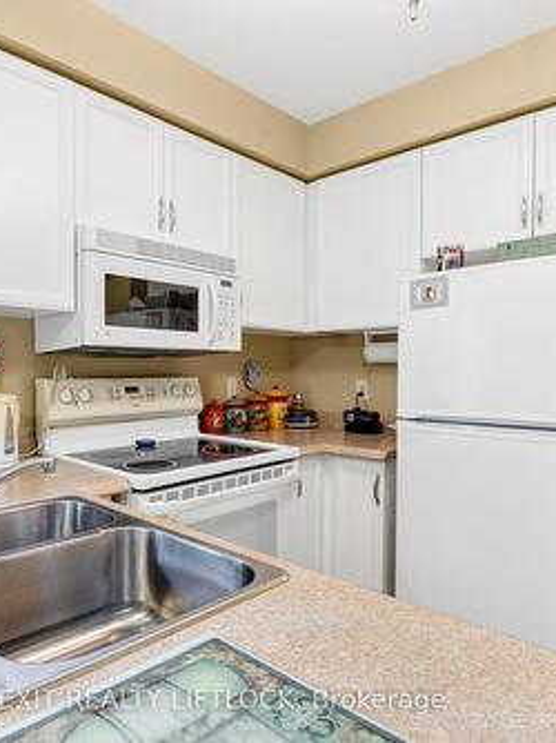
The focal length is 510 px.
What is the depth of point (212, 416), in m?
2.582
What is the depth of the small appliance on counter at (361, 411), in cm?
265.9
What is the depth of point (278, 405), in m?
2.875
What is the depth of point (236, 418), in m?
2.662
